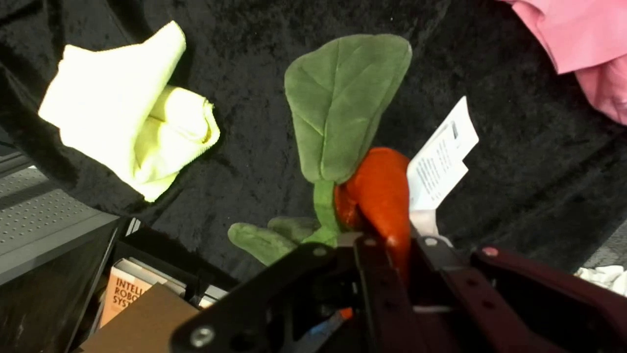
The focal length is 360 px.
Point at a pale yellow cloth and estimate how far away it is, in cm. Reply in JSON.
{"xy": [135, 121], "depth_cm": 31.0}
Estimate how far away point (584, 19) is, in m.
0.249
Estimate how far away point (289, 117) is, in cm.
33.2
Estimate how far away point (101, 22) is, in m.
0.353
